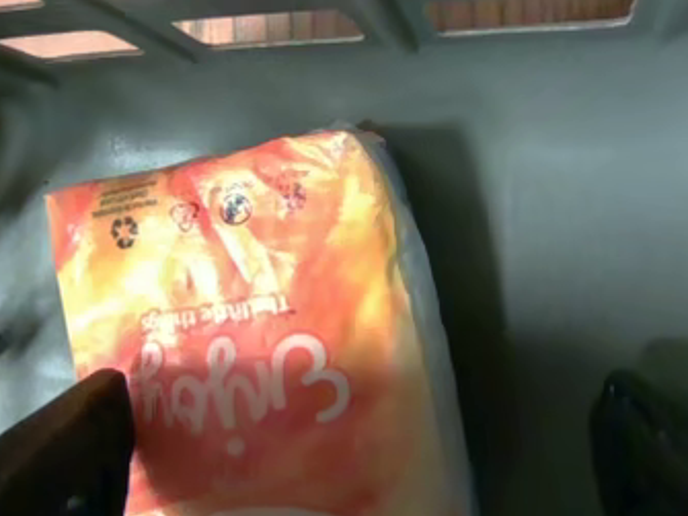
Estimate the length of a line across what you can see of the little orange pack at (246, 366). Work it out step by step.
Physical span ≈ 4.4 cm
Edge pixels: (130, 390), (440, 327)
Span in the image = sqrt((440 - 130)^2 + (390 - 327)^2) = 316 px
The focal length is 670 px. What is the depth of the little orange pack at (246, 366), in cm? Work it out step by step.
Depth = focal length * physical span / span in the image = 670 * 4.4 / 316 = 9.3 cm
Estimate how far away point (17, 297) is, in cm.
13.2
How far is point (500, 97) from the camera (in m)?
0.103
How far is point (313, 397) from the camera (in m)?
0.088
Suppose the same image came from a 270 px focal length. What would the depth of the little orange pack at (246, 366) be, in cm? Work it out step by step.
Depth = focal length * physical span / span in the image = 270 * 4.4 / 316 = 3.8 cm
